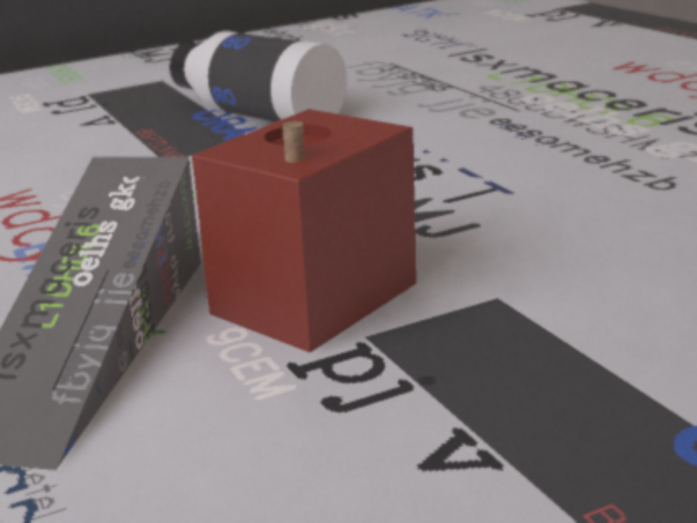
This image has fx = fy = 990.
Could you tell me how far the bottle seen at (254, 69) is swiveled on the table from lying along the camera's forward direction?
~49°
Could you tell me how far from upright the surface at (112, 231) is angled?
~72°
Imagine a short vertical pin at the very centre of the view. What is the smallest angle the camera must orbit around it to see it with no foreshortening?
~25°
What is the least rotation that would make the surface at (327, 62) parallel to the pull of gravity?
~0°
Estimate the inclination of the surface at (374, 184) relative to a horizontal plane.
~90°
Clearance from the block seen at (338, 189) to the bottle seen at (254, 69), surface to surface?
~6.2 inches
